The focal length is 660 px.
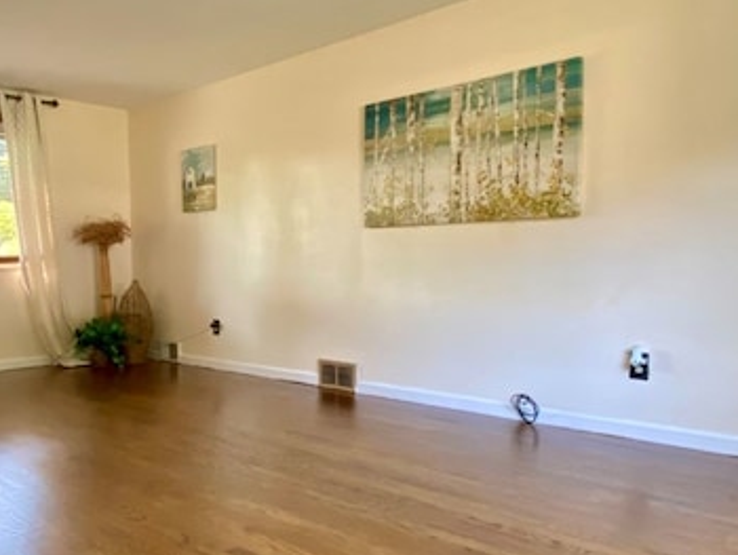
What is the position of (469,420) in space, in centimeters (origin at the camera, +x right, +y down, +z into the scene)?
(51, 76, 349)

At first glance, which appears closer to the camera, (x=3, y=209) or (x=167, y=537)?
(x=167, y=537)

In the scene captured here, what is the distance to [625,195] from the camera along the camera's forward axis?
125 inches

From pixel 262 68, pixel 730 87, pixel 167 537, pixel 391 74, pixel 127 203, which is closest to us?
pixel 167 537

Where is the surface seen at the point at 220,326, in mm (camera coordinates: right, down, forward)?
(-1199, 392, 5174)

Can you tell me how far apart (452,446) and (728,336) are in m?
1.25

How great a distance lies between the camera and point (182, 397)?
4041mm

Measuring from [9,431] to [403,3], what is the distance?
3072 millimetres

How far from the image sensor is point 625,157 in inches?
124

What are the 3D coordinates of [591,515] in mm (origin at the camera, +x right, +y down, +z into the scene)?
(717, 780, 2190)

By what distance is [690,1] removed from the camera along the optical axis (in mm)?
2990

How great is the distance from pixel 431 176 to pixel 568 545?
7.60ft

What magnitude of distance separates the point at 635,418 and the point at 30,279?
451 cm

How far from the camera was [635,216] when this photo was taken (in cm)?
314

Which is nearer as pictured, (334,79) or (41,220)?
(334,79)

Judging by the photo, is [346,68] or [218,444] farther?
[346,68]

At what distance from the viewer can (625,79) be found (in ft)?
10.4

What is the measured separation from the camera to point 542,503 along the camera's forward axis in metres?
2.29

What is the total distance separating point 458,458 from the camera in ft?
9.17

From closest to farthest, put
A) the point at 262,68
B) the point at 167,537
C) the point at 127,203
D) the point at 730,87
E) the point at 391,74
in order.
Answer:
the point at 167,537
the point at 730,87
the point at 391,74
the point at 262,68
the point at 127,203

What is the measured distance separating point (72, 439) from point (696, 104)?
3.19 m

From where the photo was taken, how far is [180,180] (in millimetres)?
5476

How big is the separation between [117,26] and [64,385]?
2.43 metres
